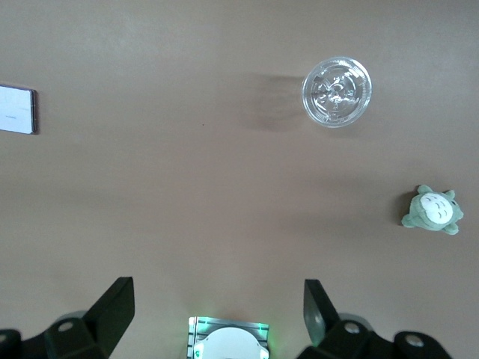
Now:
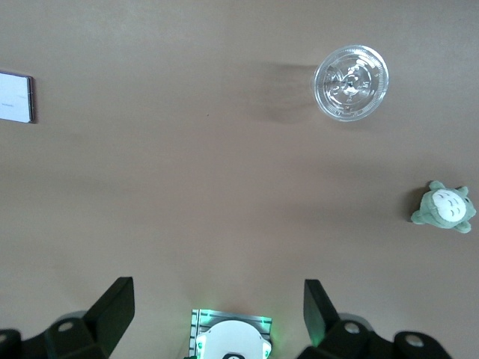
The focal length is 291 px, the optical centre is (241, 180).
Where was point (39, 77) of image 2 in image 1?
[42, 90]
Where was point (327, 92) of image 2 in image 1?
[314, 100]
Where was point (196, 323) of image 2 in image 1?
[193, 331]
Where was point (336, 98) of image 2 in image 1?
[323, 106]
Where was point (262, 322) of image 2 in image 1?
[259, 329]
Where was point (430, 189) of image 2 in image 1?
[418, 193]
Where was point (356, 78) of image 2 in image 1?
[341, 87]
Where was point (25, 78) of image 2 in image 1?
[28, 92]
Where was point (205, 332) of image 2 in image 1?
[202, 340]
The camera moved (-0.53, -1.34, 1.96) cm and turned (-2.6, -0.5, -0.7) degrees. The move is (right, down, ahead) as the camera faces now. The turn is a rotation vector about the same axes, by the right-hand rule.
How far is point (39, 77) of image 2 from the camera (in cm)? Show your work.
Match in image 1: (42, 90)
Lens distortion: small
With the camera's turn undone = (42, 90) rotated by (2.6, 0.5, 0.7) degrees = (44, 73)
Shift in x = 44 − 39 = 5 px, too small to triangulate
Depth by eye ≈ 53.6 cm
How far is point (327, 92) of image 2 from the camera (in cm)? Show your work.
Match in image 1: (314, 100)
Lens distortion: small
With the camera's turn undone = (314, 100) rotated by (2.6, 0.5, 0.7) degrees = (319, 86)
Shift in x = 319 − 327 = -8 px, too small to triangulate
Depth by eye ≈ 39.2 cm
